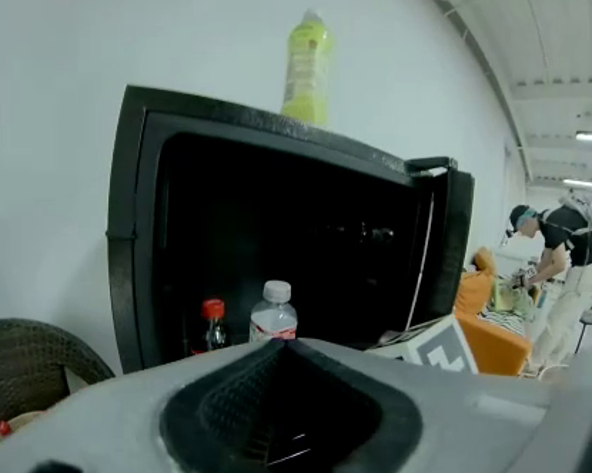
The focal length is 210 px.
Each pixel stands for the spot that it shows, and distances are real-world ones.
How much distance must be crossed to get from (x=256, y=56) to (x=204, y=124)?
1.835ft

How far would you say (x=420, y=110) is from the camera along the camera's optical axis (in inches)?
36.88

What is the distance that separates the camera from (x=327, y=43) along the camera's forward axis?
230mm

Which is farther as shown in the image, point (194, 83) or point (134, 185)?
point (194, 83)

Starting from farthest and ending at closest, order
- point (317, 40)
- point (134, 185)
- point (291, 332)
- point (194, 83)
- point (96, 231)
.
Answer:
point (194, 83)
point (96, 231)
point (291, 332)
point (317, 40)
point (134, 185)

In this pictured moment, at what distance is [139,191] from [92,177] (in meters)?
0.428

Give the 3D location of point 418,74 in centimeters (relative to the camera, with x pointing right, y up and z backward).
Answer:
(66.3, 86.0, -90.6)

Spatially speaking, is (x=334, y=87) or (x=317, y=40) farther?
(x=334, y=87)

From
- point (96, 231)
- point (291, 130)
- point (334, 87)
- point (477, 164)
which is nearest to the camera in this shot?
point (291, 130)

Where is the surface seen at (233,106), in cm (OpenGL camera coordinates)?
(-5.0, 10.7, -15.5)

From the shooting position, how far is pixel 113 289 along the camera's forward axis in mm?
132

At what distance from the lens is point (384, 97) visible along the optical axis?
0.785 meters

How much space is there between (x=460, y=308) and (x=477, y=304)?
0.198 m

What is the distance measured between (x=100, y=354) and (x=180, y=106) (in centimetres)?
66.6

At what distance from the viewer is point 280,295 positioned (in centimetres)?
30.9

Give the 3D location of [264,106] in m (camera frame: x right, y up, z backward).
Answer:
(-0.085, 0.368, -0.546)

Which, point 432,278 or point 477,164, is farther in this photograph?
point 477,164

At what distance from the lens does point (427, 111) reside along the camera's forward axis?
97.3 cm

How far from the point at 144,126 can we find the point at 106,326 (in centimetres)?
57.0

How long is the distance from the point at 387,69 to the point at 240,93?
71.3 centimetres

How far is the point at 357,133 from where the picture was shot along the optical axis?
733mm

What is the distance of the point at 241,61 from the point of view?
487mm

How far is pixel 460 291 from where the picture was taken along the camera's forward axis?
1.149 meters
